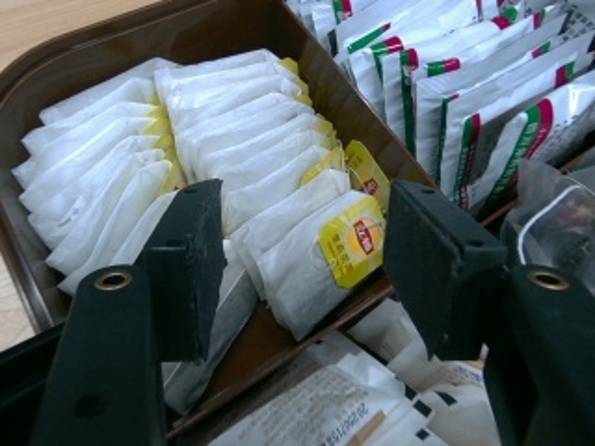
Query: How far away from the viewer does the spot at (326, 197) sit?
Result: 0.160 meters
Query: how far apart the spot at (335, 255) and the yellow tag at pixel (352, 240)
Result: 0.009 meters
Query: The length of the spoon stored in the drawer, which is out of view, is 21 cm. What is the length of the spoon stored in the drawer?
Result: The spoon stored in the drawer is 21 cm long.
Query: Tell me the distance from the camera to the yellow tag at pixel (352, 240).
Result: 0.158 meters
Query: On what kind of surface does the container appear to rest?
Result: A light wood-toned surface.
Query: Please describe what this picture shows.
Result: A dark gripper is positioned over a brown tray holding rows of white tea bags with yellow tags, with other packets stored alongside.
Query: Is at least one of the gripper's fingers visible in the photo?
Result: Yes, it is.
